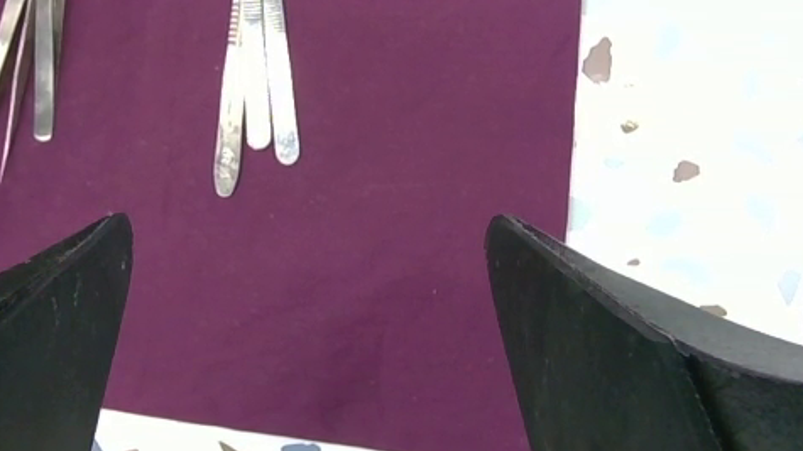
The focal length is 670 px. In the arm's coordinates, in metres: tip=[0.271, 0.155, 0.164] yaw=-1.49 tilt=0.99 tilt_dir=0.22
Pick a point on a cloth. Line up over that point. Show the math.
Cloth: pixel (313, 306)
Where the gripper would land: (384, 225)
Gap right in the image ≈ -0.031 m
Gap up in the image ≈ -0.036 m
Image right, in the arm's axes = (cos(yaw), sin(yaw)) = (cos(-1.49), sin(-1.49)) = (0.081, -0.997)
Image up, in the arm's axes = (-sin(yaw), cos(yaw)) = (0.997, 0.081)
Move = gap right × image right + gap up × image up = -0.031 × (0.081, -0.997) + (-0.036) × (0.997, 0.081) = (-0.038, 0.028) m
Target = tip + move = (0.271, 0.155) + (-0.038, 0.028) = (0.233, 0.183) m
Distance to move = √((-0.038)² + 0.028²) = 0.047 m
Already lined up (within 0.02 m)? 0.047 ≥ 0.02, so no
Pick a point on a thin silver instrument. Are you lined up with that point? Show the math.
Thin silver instrument: pixel (279, 75)
Where the gripper would land: (384, 225)
Gap right in the image ≈ -0.046 m
Gap up in the image ≈ 0.068 m
Image right, in the arm's axes = (cos(yaw), sin(yaw)) = (cos(-1.49), sin(-1.49)) = (0.081, -0.997)
Image up, in the arm's axes = (-sin(yaw), cos(yaw)) = (0.997, 0.081)
Move = gap right × image right + gap up × image up = -0.046 × (0.081, -0.997) + 0.068 × (0.997, 0.081) = (0.064, 0.051) m
Target = tip + move = (0.271, 0.155) + (0.064, 0.051) = (0.335, 0.206) m
Distance to move = √(0.064² + 0.051²) = 0.082 m
Lined up (within 0.02 m)? 0.082 ≥ 0.02, so no
